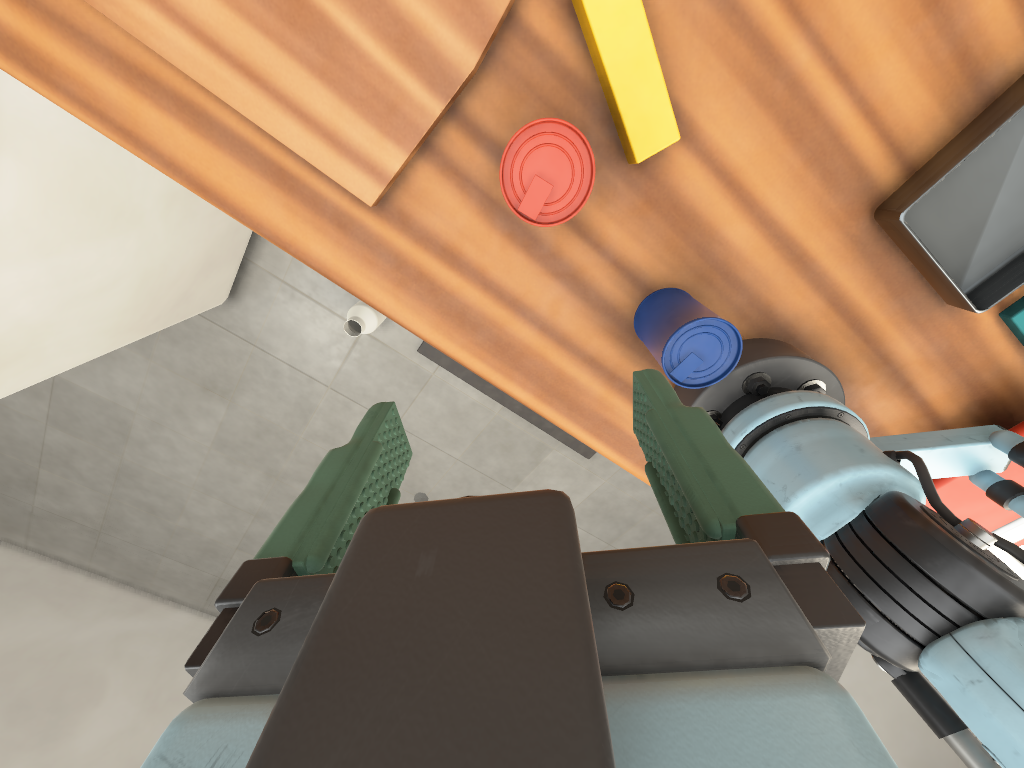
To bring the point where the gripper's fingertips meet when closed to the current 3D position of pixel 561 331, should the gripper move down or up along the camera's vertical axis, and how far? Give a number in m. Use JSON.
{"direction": "up", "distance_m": 0.067}

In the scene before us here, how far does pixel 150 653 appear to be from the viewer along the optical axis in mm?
2018

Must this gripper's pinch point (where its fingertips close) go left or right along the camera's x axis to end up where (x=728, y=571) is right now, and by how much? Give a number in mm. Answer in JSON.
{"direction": "right", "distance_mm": 34}

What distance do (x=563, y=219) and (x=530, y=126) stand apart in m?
0.058

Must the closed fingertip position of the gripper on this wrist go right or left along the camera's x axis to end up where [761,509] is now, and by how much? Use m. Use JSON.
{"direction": "right", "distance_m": 0.053}

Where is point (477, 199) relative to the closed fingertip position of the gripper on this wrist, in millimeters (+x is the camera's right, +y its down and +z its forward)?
(-32, -174, 176)

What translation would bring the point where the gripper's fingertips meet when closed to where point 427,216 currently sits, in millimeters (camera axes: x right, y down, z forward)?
(-77, -163, 183)

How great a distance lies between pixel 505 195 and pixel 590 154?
5.8 cm

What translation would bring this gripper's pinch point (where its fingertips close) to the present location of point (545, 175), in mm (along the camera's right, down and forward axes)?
(20, -149, 90)

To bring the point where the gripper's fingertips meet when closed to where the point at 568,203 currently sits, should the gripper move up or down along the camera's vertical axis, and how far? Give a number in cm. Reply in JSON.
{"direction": "up", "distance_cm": 13.4}

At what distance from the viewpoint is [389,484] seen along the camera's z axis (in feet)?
0.463

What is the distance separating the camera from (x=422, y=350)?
140.7 centimetres

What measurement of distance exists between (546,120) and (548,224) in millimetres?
59

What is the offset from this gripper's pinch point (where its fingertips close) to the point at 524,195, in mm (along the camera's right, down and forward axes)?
(7, -138, 96)

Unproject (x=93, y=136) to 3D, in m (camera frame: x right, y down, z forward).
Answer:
(-0.675, -0.399, 0.615)

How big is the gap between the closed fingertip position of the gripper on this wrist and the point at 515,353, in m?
0.249

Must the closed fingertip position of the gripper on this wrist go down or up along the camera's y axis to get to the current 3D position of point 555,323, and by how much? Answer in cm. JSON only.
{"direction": "up", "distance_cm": 7.4}

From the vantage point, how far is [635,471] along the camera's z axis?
477mm

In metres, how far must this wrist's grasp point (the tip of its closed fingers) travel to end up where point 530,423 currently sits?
1.420

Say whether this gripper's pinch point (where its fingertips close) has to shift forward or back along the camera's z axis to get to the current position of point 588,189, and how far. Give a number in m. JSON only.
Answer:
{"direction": "forward", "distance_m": 0.093}
